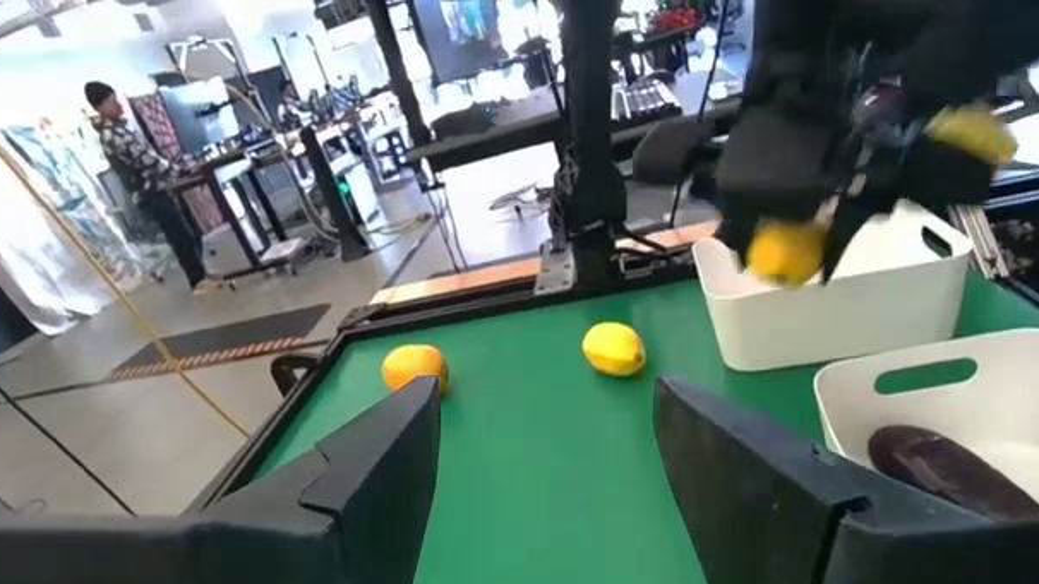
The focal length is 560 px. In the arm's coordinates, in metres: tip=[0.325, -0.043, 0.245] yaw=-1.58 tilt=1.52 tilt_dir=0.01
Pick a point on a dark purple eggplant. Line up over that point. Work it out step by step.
Dark purple eggplant: at (916, 456)
Going straight down, the gripper lands: below the picture
Offset right in the picture ≈ 0.181 m
Offset up in the picture ≈ 0.169 m
Picture right, in the arm's axes = (cos(yaw), sin(yaw)) = (cos(-1.58), sin(-1.58)) = (-0.009, -1.000)
Picture up, in the arm's axes = (-sin(yaw), cos(yaw)) = (1.000, -0.009)
Move = offset right * picture right + offset up * picture up = 0.181 * (-0.009, -1.000) + 0.169 * (1.000, -0.009) = (0.167, -0.183) m
Target = tip + move = (0.325, -0.043) + (0.167, -0.183) = (0.492, -0.226) m
Distance to move = sqrt(0.167^2 + (-0.183)^2) = 0.248 m
Lined up already (within 0.02 m)? 0.248 >= 0.02, so no
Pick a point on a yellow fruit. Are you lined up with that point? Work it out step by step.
Yellow fruit: at (616, 353)
Going straight down, the gripper lands: below the picture
Offset right in the picture ≈ 0.044 m
Offset up in the picture ≈ 0.372 m
Picture right, in the arm's axes = (cos(yaw), sin(yaw)) = (cos(-1.58), sin(-1.58)) = (-0.009, -1.000)
Picture up, in the arm's axes = (-sin(yaw), cos(yaw)) = (1.000, -0.009)
Move = offset right * picture right + offset up * picture up = 0.044 * (-0.009, -1.000) + 0.372 * (1.000, -0.009) = (0.372, -0.047) m
Target = tip + move = (0.325, -0.043) + (0.372, -0.047) = (0.697, -0.090) m
Distance to move = sqrt(0.372^2 + (-0.047)^2) = 0.375 m
Lined up (within 0.02 m)? 0.375 >= 0.02, so no
